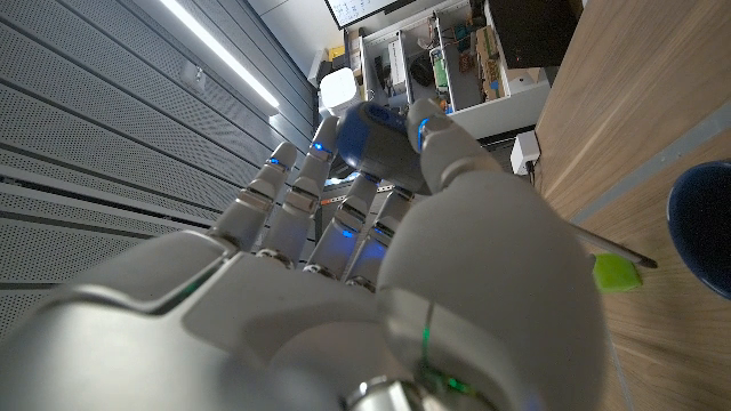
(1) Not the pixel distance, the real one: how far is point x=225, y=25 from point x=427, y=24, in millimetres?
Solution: 1566 millimetres
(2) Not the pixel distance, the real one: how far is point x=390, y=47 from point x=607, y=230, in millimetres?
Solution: 2283 millimetres
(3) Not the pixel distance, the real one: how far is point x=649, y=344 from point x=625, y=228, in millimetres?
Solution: 173 millimetres
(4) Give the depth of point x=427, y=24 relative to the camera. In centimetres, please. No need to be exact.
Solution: 211 centimetres
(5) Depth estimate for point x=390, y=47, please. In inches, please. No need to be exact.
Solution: 89 inches
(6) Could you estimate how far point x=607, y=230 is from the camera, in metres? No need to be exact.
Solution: 0.46 metres
